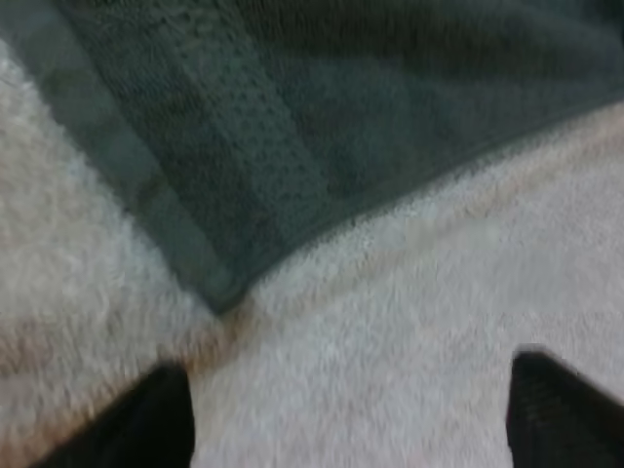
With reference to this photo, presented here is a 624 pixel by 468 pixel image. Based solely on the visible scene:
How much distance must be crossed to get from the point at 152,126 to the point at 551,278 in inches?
7.70

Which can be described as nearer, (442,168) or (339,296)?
(339,296)

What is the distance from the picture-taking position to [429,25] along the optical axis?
0.25 metres

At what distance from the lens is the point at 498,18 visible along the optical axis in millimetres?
266

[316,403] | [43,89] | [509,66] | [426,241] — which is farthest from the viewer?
[509,66]

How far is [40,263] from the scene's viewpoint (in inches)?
6.89

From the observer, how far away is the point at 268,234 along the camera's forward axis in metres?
0.21

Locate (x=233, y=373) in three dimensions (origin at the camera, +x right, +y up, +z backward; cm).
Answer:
(-3.1, -4.4, -20.3)

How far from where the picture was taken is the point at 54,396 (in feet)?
0.57

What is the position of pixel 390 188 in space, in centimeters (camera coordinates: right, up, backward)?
(2.7, 2.3, -24.0)

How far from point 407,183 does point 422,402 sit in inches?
3.53

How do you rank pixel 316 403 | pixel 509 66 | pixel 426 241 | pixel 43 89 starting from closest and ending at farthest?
pixel 43 89 → pixel 316 403 → pixel 426 241 → pixel 509 66

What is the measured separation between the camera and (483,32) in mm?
262

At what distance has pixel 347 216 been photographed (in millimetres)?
229

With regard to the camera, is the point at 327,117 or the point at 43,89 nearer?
the point at 43,89

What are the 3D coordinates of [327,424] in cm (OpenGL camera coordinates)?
(0.1, -6.7, -22.0)

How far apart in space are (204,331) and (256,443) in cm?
4.4

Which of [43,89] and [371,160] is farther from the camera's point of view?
[371,160]

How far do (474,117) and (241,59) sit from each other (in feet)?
0.36

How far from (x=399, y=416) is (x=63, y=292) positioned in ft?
0.44

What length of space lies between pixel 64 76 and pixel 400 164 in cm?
12.7

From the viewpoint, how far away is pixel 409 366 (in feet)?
0.79

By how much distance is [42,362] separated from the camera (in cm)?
17.4
